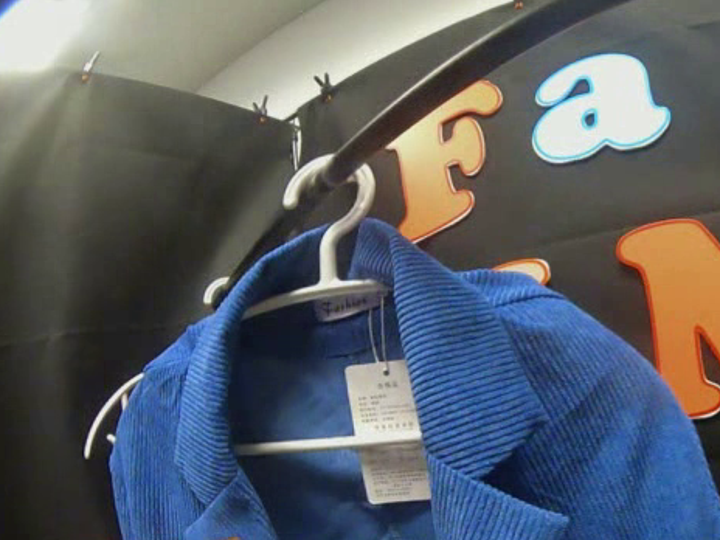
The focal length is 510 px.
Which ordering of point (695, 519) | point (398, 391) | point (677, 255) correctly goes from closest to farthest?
1. point (695, 519)
2. point (398, 391)
3. point (677, 255)

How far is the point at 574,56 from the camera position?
2.574 feet

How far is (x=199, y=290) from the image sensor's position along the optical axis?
1.036 m

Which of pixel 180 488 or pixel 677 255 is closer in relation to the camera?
pixel 180 488

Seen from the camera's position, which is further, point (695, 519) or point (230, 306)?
point (230, 306)

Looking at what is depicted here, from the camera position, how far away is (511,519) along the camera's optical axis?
0.568 feet

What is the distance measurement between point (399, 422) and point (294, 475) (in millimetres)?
89

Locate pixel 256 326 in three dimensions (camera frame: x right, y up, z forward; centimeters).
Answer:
(-6.9, -3.8, 32.7)

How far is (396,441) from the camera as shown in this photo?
0.874 ft

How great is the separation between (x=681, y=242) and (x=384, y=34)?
102.6cm

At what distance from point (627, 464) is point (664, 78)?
28.84 inches

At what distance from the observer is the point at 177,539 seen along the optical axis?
0.282m

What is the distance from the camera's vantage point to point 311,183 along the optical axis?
321 mm

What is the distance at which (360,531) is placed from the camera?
0.284 meters

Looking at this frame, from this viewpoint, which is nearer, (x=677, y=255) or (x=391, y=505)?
(x=391, y=505)

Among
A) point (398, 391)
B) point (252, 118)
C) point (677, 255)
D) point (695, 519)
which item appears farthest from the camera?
point (252, 118)

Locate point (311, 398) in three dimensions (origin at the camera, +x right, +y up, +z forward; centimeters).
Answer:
(-3.4, -8.7, 30.7)

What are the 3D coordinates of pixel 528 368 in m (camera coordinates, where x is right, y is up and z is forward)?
(0.082, -0.055, 0.230)

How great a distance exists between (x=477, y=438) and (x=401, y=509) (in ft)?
0.369

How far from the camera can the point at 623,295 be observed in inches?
24.79

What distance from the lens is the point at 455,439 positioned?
0.208 m

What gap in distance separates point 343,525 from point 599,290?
1.769 ft

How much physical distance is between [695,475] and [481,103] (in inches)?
33.80
